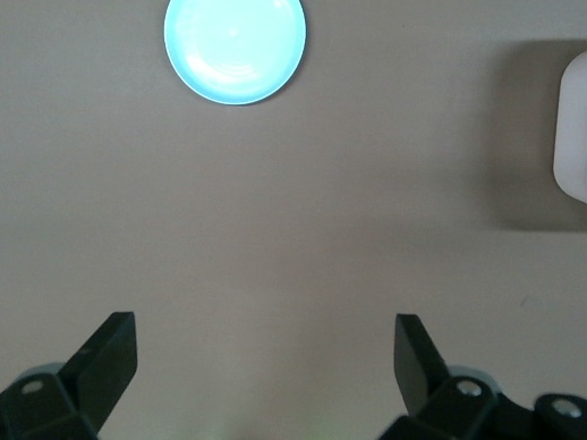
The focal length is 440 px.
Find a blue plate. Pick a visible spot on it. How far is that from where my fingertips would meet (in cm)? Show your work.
Where the fingertips would meet: at (265, 338), depth ≈ 16.4 cm
Blue plate: at (235, 32), depth ≈ 58.2 cm
Forward = object depth − fingertip depth = 58.2 − 16.4 = 41.8 cm
Right of the fingertips ≈ -6.6 cm
Down from the fingertips ≈ -24.9 cm
Straight-line distance = √(forward² + right² + down²) = √(41.8² + (-6.6)² + (-24.9)²) = 49.1 cm
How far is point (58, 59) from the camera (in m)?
0.600
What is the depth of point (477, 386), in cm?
10.5
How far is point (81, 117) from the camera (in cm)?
61.0
